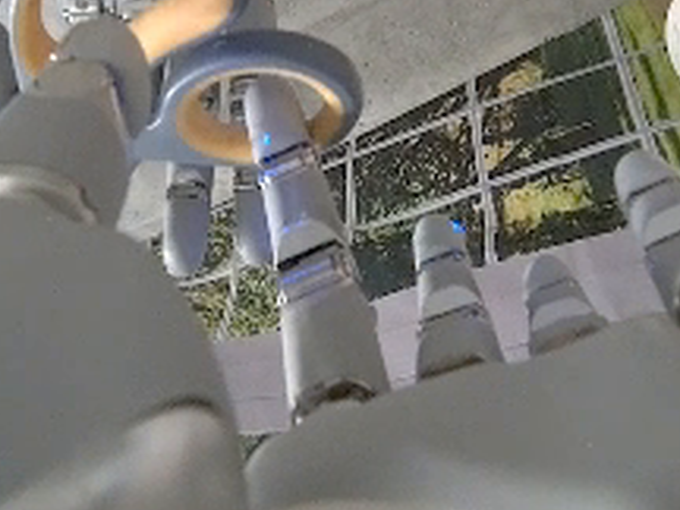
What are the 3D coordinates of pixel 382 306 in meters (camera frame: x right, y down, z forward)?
(0.051, 0.057, 0.895)

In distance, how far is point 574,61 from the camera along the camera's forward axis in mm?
961

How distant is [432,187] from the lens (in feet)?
3.18

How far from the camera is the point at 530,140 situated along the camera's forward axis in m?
0.93

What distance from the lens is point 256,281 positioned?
1038mm

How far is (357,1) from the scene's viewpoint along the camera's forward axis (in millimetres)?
997

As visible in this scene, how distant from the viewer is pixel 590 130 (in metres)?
0.89

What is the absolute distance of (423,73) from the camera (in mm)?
1087

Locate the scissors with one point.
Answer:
[158,1]

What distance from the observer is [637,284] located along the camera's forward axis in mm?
747

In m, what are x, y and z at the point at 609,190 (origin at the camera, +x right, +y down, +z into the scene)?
(0.314, -0.073, 0.833)
